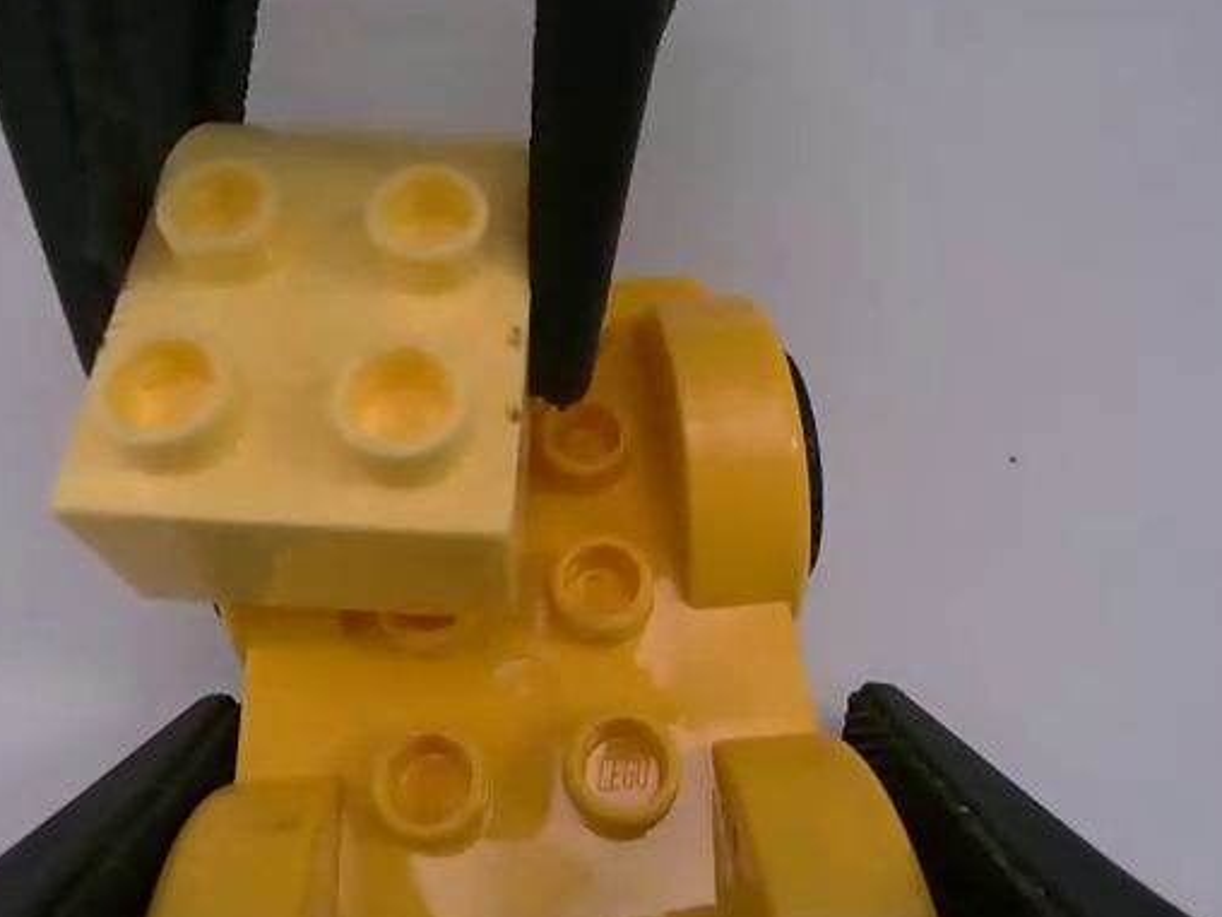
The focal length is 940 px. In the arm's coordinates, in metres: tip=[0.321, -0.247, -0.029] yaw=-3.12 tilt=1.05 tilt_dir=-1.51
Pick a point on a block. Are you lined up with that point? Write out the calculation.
Block: at (299, 424)
Where the gripper would land if lowered vertically: (547, 744)
Offset right in the picture ~ -0.015 m
Offset up in the picture ~ 0.013 m
Picture right, in the arm's axes = (cos(yaw), sin(yaw)) = (cos(-3.12), sin(-3.12)) = (-1.000, -0.022)
Picture up, in the arm's axes = (-sin(yaw), cos(yaw)) = (0.022, -1.000)
Move = offset right * picture right + offset up * picture up = -0.015 * (-1.000, -0.022) + 0.013 * (0.022, -1.000) = (0.015, -0.013) m
Goal = tip + move = (0.321, -0.247) + (0.015, -0.013) = (0.336, -0.260) m
Distance to move = sqrt(0.015**2 + (-0.013)**2) = 0.01985 m
Lined up (within 0.02 m)? 0.01985 < 0.02, so yes
